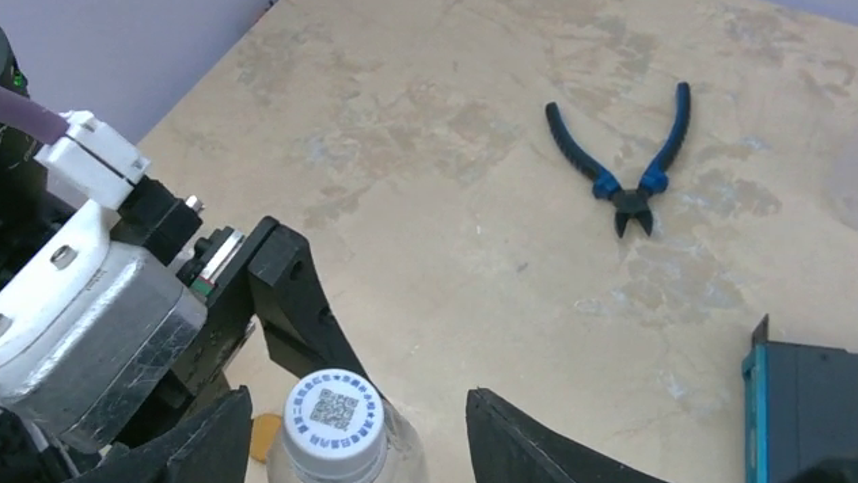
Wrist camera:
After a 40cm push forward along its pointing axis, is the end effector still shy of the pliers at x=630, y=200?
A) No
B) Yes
A) No
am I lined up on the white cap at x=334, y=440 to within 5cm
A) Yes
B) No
A) Yes
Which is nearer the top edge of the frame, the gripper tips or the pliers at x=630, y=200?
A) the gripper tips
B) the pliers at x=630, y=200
B) the pliers at x=630, y=200
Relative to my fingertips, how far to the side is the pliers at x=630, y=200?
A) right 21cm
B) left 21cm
A) right 21cm
